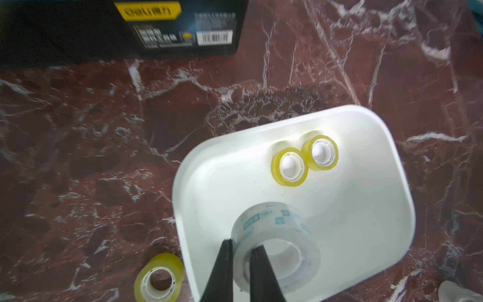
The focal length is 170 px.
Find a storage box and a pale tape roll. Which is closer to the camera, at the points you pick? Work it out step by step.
Storage box: pixel (366, 209), depth ≈ 23.6 cm
Pale tape roll: pixel (277, 229), depth ≈ 8.0 cm
Comparison: 8.0 < 23.6
Closer: pale tape roll
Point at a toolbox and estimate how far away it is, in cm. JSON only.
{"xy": [65, 31], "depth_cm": 16.2}
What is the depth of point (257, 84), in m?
0.248
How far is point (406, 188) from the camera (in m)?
0.189
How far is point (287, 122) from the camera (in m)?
0.176
